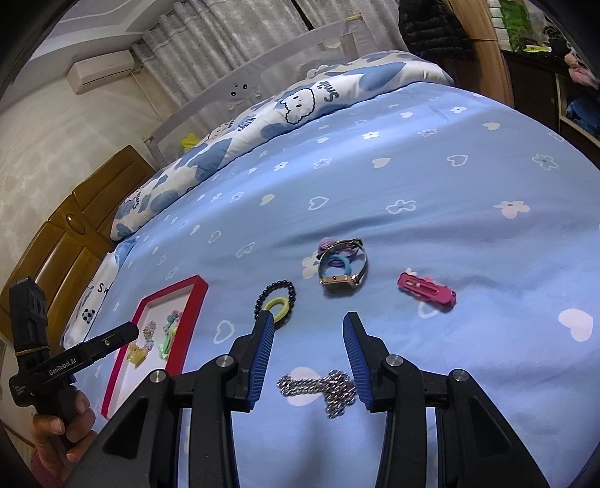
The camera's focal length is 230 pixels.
Please report the distance between the lens and the watch seen at (339, 282). In cm, please. 23.3
Please report the distance between the lens and the pink hair clip seen at (425, 291). In cm, please. 18.1
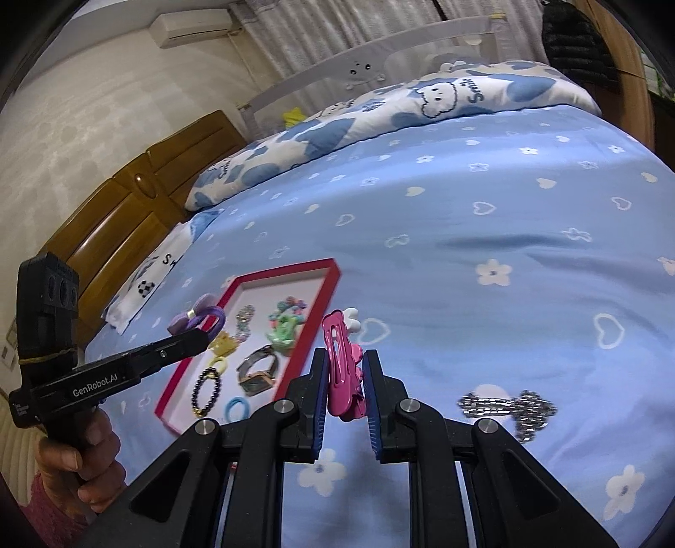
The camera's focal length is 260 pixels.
Please report the distance between the lens and the pink hair clip seen at (340, 363). In cm, please. 11.9
Please report the distance between the lens and the wooden headboard seen at (127, 224). In cm, please. 98.2
